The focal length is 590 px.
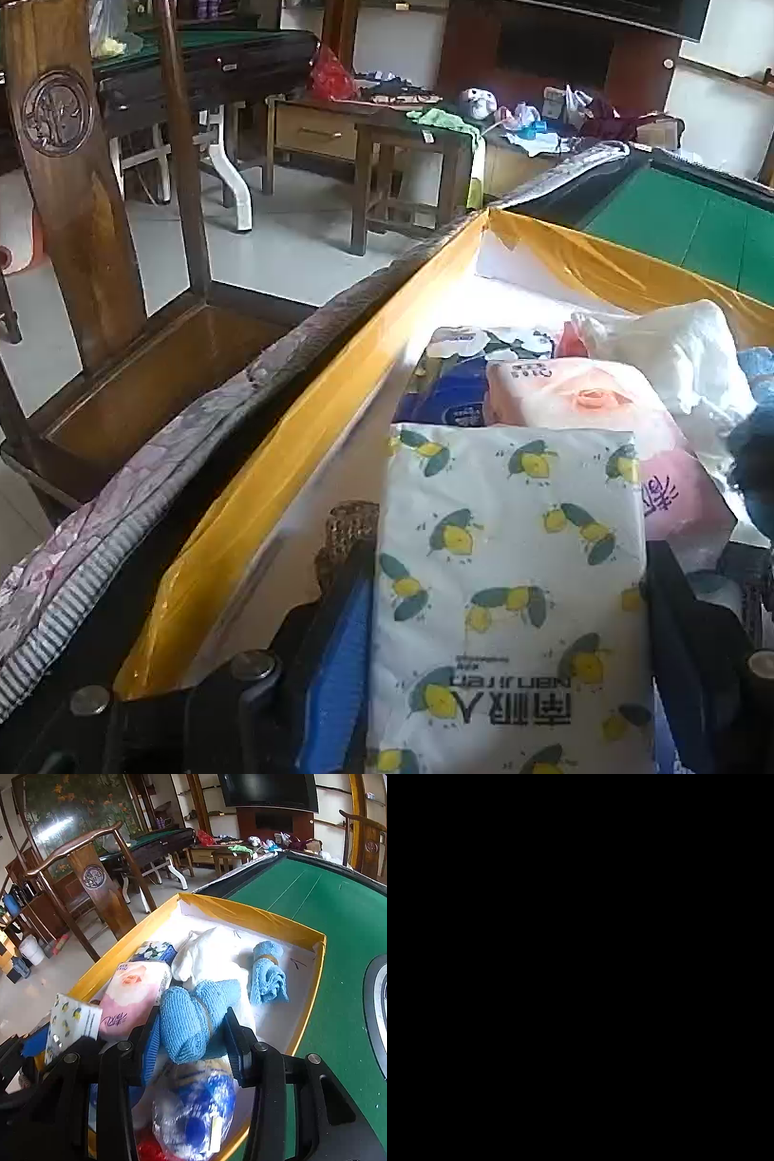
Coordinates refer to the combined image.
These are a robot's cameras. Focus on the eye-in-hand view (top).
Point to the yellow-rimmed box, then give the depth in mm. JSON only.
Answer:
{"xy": [290, 415], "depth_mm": 174}

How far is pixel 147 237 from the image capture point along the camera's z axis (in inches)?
79.47

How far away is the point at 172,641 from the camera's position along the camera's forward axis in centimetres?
12.6

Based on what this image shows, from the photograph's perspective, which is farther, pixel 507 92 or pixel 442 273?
pixel 507 92

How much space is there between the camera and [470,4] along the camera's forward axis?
7.140 feet

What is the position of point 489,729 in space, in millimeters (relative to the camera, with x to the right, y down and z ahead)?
(15, 57, 85)

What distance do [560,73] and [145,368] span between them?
2192 millimetres

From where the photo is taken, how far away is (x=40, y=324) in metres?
1.598

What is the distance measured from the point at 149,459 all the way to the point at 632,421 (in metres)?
0.171

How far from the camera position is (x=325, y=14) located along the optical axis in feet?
8.101

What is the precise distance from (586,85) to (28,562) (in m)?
2.525

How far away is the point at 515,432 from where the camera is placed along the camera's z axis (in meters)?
0.115

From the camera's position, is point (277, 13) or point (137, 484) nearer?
point (137, 484)

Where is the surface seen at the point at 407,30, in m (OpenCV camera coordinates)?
(0.019, -1.687, 2.419)

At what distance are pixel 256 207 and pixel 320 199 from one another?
26.3 centimetres

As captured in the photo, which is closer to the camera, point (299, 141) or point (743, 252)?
point (743, 252)

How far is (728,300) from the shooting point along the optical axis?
27.6cm

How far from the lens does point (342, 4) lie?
7.912 ft
